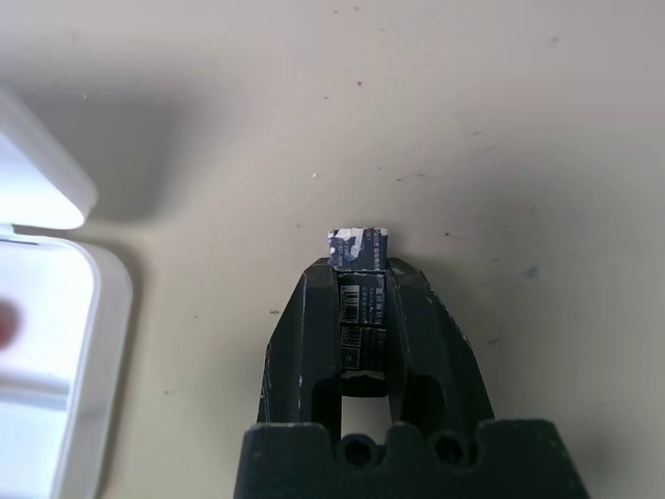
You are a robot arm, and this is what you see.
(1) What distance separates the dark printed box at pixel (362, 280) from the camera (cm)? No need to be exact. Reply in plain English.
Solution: Roughly 11 cm.
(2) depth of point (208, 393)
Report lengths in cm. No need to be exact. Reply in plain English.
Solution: Approximately 12 cm.
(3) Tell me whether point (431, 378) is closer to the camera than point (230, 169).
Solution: yes
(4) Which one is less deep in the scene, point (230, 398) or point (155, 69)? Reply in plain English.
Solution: The nearer one is point (230, 398).
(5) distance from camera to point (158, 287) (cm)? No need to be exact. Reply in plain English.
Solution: Maybe 13 cm.
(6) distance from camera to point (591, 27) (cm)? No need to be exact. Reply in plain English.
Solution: That's 12 cm.
